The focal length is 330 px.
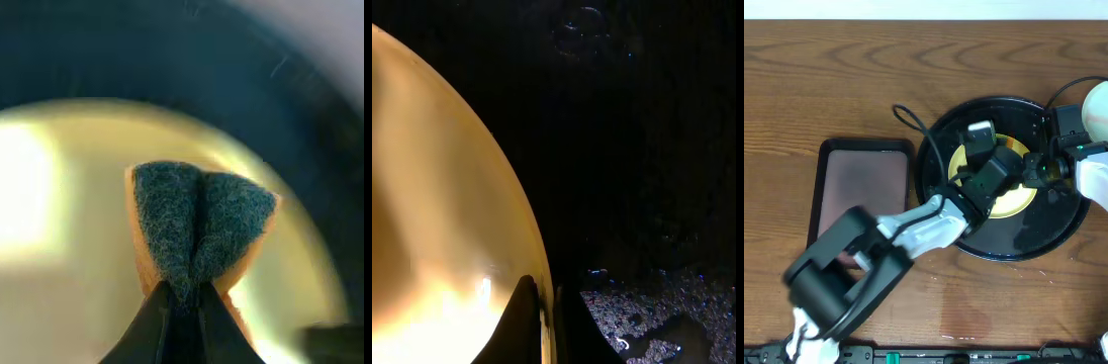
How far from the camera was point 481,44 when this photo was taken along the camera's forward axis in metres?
0.093

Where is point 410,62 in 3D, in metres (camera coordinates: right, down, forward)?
(-0.041, -0.034, 0.091)

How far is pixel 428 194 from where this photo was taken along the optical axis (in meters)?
0.098

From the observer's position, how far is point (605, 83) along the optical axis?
92 mm

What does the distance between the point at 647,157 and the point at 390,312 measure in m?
0.098

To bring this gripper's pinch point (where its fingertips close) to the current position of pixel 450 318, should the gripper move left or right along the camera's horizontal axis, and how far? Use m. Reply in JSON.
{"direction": "left", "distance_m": 0.029}

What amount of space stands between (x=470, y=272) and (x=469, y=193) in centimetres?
2.6

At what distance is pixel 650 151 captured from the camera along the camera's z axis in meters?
0.094

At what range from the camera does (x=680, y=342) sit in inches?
4.05

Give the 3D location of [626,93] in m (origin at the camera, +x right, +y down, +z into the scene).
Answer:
(0.020, -0.025, 0.092)

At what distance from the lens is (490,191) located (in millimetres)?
95

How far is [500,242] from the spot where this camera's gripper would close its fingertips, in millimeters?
20

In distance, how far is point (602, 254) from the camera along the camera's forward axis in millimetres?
100

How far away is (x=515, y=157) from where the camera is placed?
0.319 ft

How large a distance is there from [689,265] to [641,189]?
0.088 ft

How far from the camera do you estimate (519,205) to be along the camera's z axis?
9.5 cm

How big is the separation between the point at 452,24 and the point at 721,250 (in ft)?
0.333

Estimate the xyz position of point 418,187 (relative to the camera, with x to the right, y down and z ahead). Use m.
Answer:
(-0.041, 0.002, 0.098)

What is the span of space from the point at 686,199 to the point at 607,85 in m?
0.039

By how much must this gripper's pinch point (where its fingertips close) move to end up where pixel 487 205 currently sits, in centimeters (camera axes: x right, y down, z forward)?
(-1.4, -2.8, 0.1)

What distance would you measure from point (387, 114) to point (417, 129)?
0.033 ft
